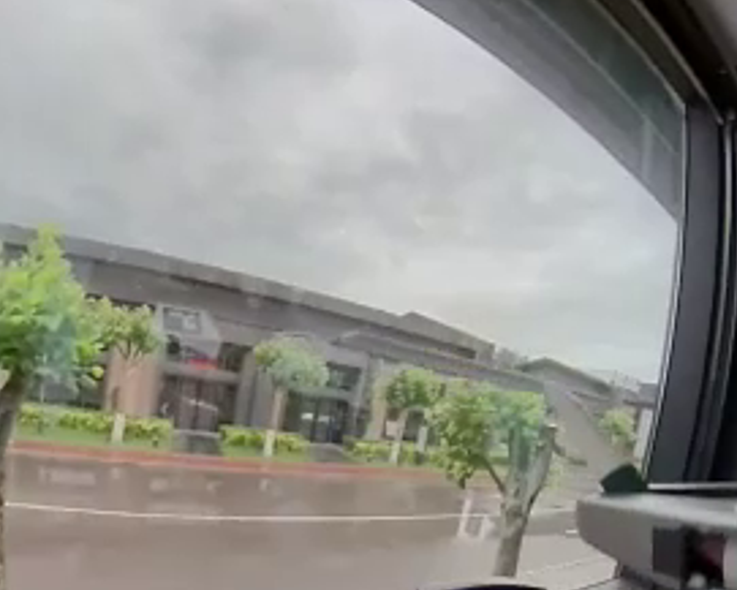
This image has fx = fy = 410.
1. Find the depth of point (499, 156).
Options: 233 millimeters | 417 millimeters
417 millimeters
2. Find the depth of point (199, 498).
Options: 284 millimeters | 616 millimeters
284 millimeters
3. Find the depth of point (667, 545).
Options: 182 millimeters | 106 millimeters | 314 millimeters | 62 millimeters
106 millimeters
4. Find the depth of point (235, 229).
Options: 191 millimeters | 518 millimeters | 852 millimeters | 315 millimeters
315 millimeters
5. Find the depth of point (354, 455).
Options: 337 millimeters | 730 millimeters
337 millimeters
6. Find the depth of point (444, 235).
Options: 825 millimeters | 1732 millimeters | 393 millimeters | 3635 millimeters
393 millimeters
